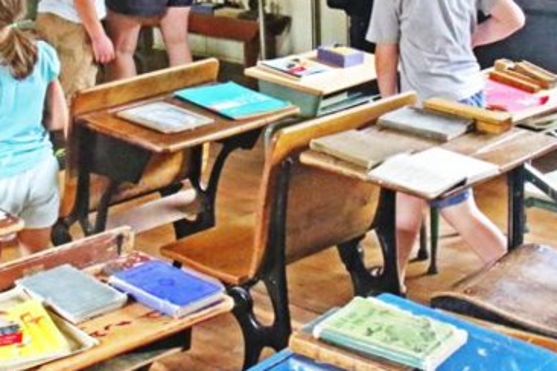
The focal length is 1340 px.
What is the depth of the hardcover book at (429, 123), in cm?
358.8
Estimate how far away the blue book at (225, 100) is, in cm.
411.3
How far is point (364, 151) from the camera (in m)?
3.375
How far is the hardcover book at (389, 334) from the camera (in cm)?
240.0
